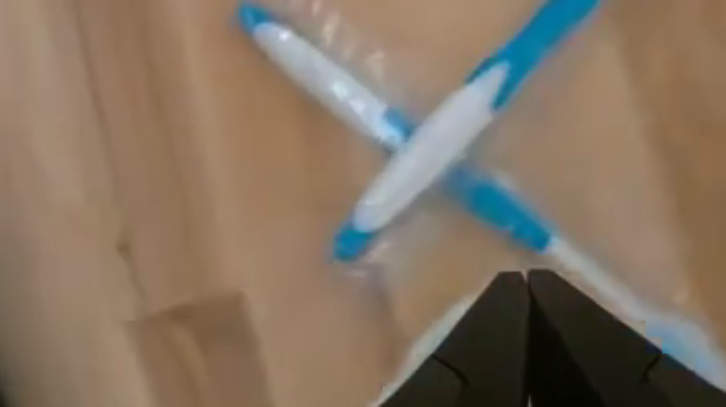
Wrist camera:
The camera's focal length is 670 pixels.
Q1. Estimate depth: the spot at <659, 38>.
A1. Around 18.7 cm

Q2. Tell me the distance between the camera and the spot at <369, 175>.
A2. Around 20.6 cm

Q3. Work out whether the spot at <599, 270> or the spot at <93, 179> is the more distant one.
A3. The spot at <93, 179>

Q4. Can you tell how far the spot at <428, 89> is from the camera?
A4. Around 20.2 cm

